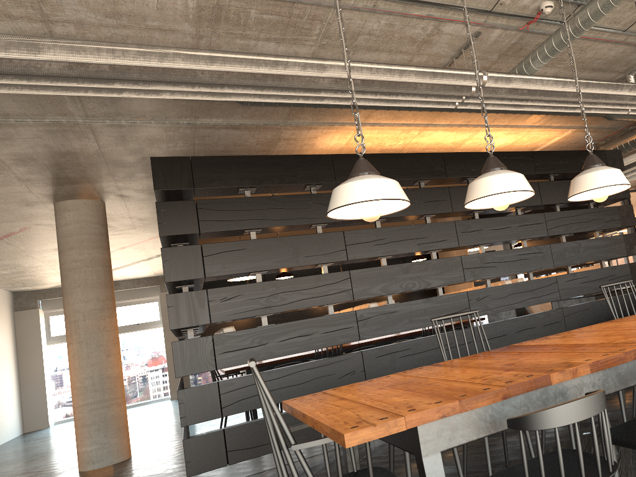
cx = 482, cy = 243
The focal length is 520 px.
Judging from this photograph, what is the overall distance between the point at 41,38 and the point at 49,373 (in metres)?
12.9

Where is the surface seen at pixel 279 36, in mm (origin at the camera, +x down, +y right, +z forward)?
(-1418, -1386, 3533)

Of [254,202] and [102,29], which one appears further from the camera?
[254,202]

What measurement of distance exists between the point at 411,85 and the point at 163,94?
63.6 inches

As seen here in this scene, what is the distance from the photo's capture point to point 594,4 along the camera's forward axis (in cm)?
348

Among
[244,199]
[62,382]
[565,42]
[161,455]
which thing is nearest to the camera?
[565,42]

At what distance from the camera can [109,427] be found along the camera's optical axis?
5.90 meters

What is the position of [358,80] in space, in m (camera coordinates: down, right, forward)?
(-1.14, -0.87, 3.62)

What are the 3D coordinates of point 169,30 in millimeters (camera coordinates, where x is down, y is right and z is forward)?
(-1343, -1966, 3248)

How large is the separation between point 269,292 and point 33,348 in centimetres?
1097

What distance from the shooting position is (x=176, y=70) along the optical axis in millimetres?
3060

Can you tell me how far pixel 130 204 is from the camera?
6.66 meters

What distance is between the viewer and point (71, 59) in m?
2.69

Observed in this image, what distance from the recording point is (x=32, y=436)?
10335 millimetres

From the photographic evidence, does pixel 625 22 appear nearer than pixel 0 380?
Yes

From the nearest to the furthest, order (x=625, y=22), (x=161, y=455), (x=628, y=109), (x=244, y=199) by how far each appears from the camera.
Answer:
(x=625, y=22), (x=244, y=199), (x=628, y=109), (x=161, y=455)

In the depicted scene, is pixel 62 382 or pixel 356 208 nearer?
pixel 356 208

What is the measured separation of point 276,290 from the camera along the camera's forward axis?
181 inches

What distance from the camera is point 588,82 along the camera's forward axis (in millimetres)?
4469

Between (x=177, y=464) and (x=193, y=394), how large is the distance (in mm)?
1652

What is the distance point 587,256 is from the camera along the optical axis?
21.1 feet

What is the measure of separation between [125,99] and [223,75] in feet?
4.67

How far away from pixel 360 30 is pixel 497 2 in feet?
3.22
